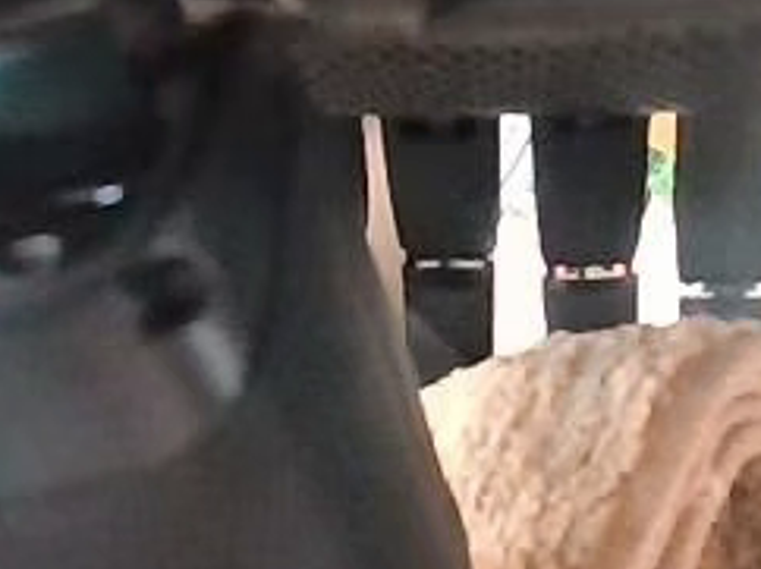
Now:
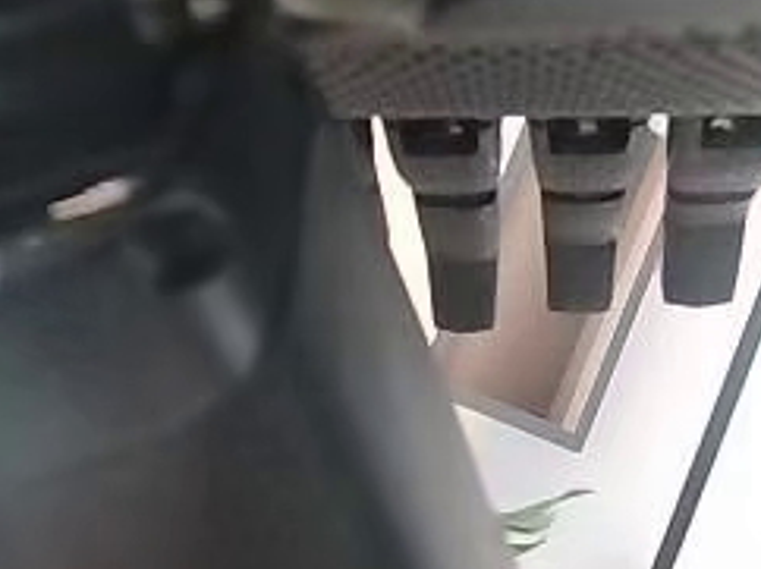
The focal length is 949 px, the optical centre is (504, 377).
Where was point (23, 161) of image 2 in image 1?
on the gripper
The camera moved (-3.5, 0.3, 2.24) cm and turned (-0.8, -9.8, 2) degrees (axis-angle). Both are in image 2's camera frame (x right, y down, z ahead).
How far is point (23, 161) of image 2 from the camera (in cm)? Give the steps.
Same point in image 1: it moves with the camera, so can't triangulate
Depth by eye ≈ 6.1 cm
